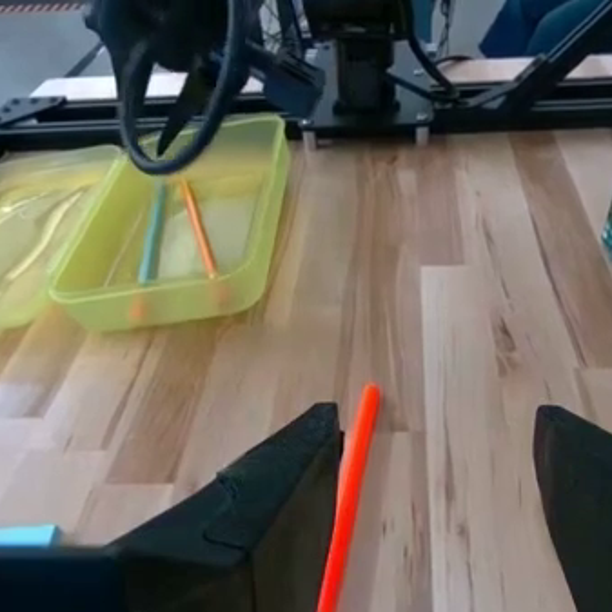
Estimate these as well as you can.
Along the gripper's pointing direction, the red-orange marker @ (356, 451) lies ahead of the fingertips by 17.4 cm.
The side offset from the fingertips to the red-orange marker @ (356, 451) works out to 3.1 cm to the left.
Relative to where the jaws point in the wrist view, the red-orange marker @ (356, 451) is 11.0 cm down.
